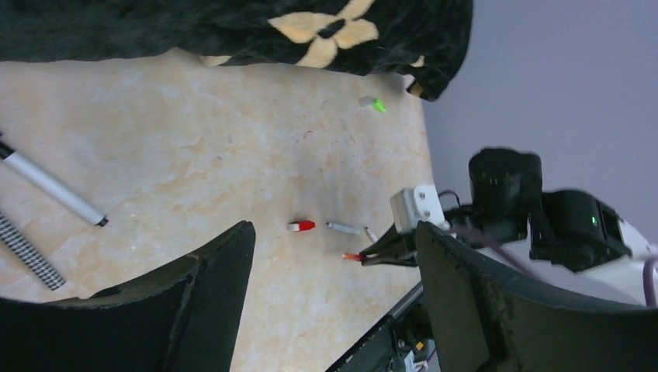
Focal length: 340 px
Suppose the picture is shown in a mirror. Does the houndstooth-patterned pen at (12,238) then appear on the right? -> yes
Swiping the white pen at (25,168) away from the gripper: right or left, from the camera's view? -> left
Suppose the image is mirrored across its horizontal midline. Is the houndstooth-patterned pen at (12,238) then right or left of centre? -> left
